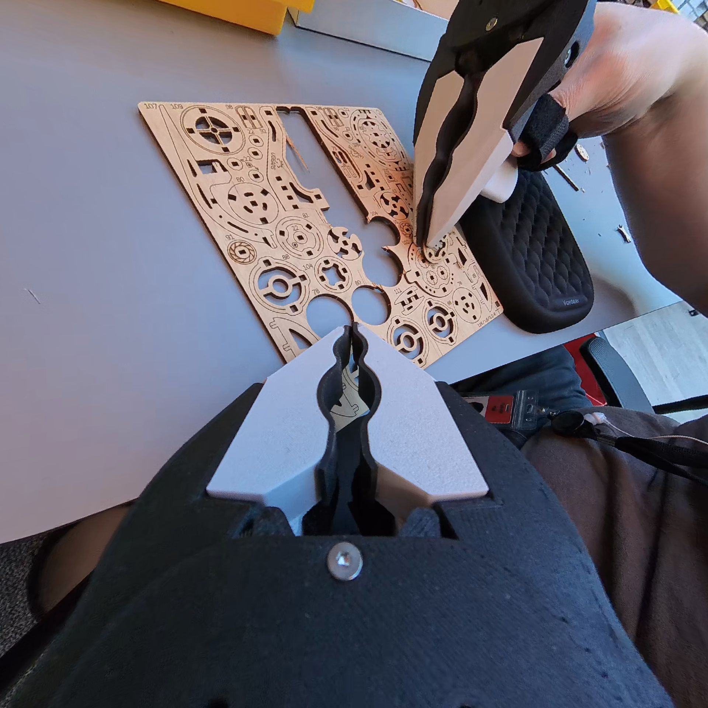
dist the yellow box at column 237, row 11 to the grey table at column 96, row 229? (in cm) About 17.0 cm.
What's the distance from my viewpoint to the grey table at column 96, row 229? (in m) About 0.120 m.
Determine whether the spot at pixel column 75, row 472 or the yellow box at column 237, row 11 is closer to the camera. The spot at pixel column 75, row 472.
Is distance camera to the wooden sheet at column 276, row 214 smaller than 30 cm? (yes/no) Yes.
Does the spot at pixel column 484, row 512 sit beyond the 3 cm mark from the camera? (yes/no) Yes.
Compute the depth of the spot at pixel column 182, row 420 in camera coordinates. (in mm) About 114 mm.
